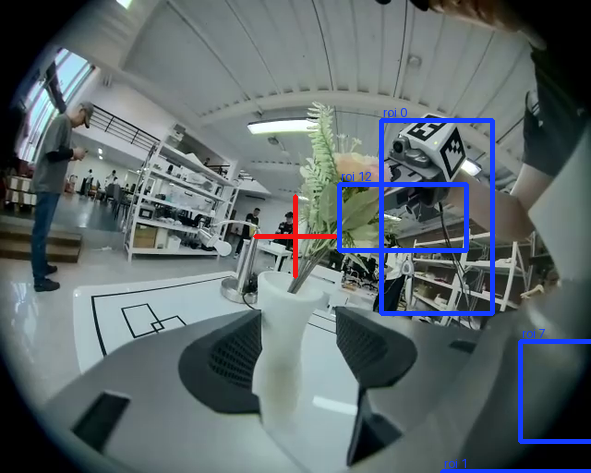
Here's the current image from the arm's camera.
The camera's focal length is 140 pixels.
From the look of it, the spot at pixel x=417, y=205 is 175 mm from the camera.
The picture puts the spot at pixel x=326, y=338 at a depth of 344 mm.
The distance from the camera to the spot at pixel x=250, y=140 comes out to 2734 mm.
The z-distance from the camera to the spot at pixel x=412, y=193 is 159 mm.
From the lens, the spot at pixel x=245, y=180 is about 4998 mm away.
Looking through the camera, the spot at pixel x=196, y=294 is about 348 mm away.
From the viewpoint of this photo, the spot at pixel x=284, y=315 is 97 mm away.
